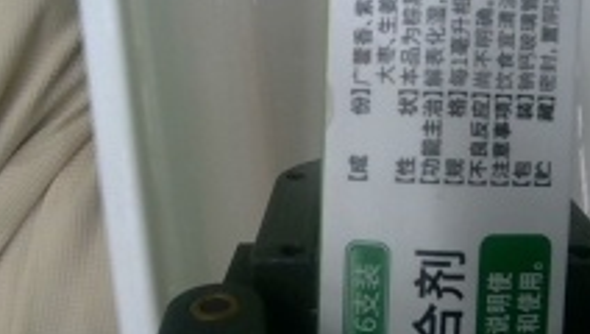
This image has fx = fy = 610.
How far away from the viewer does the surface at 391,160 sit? About 7.0 cm.
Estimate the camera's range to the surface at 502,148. About 6.8 cm.
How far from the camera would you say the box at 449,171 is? About 6.9 cm.
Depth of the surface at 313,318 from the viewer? About 7.8 cm.
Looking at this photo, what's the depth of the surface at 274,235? About 8.5 cm.
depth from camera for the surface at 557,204 About 6.8 cm.
